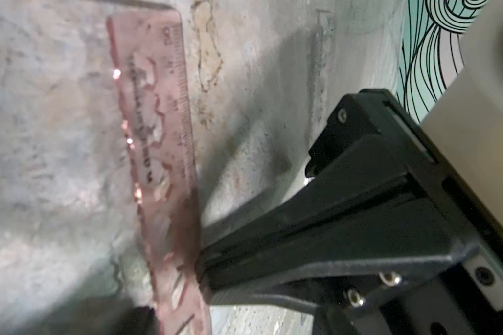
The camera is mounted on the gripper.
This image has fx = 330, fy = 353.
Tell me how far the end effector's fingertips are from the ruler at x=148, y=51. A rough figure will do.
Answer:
About 8 centimeters
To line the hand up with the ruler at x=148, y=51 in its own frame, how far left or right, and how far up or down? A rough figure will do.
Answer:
Left by 2 centimeters; up by 7 centimeters
